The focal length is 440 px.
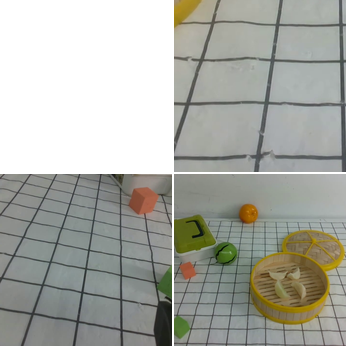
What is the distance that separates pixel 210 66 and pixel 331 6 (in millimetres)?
110

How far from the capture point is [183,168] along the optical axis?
0.865 feet

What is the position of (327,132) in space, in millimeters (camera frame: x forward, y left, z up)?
(269, -40, -29)

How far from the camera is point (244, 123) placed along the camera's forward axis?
11.07 inches

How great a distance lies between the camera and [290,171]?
253 mm

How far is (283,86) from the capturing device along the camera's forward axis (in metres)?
0.30

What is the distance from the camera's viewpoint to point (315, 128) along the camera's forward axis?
27.2 cm

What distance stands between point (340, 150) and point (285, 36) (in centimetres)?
11.1

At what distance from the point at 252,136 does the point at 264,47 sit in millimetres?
81

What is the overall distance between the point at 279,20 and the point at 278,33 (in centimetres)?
1.7

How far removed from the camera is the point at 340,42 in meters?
0.33

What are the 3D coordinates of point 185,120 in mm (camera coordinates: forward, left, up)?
(288, 44, -21)

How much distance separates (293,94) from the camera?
294 millimetres

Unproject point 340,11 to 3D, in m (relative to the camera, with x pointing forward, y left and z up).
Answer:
(0.352, -0.064, 0.061)

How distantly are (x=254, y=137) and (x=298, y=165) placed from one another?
0.03 m

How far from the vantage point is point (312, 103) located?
0.29 m

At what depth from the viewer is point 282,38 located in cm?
33.4

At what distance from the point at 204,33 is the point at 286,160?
5.18 inches
